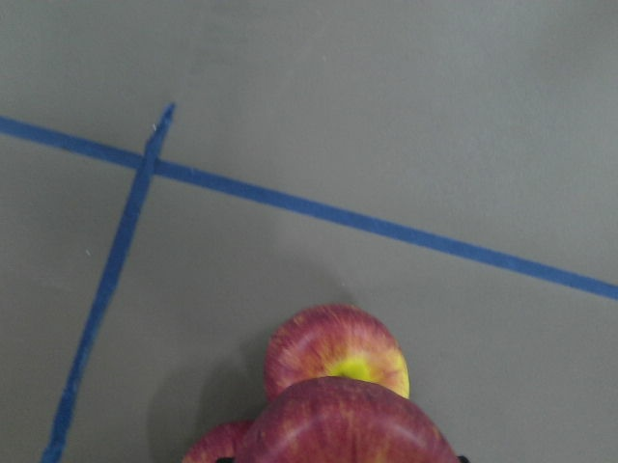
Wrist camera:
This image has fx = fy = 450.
The camera is separated from the surface at (194,153) by 26.7 centimetres.
Relative to the camera, the surface at (181,327) sits at a depth of 25.5 centimetres.
Relative to the camera, the surface at (170,320) sits at a depth of 25.4 centimetres.
Along the camera's viewing axis, the surface at (596,159) is 30.1 centimetres out.
From where the picture was taken, the surface at (520,297) is about 28.3 centimetres away.
From the lens, the surface at (460,423) is about 26.8 centimetres away.
Relative to the camera, the surface at (558,408) sits at a depth of 27.8 centimetres.
